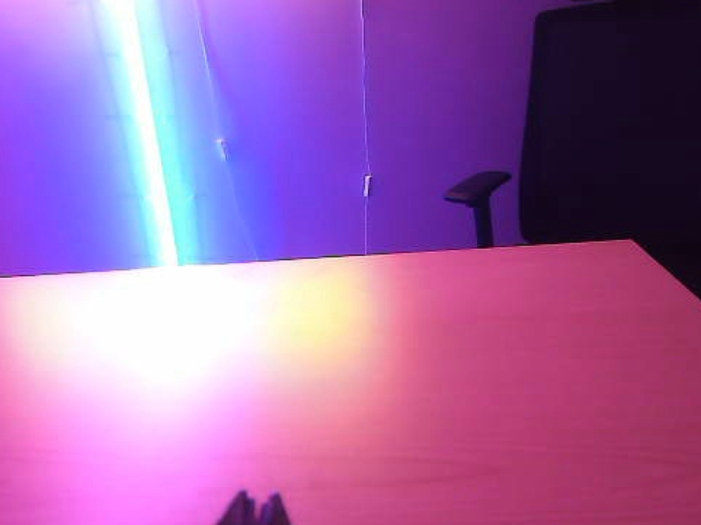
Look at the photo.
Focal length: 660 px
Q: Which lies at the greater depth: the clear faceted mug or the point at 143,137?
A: not in this picture
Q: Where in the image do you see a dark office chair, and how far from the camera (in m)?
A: 642,106, 1.47m
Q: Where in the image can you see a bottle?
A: bottle not found
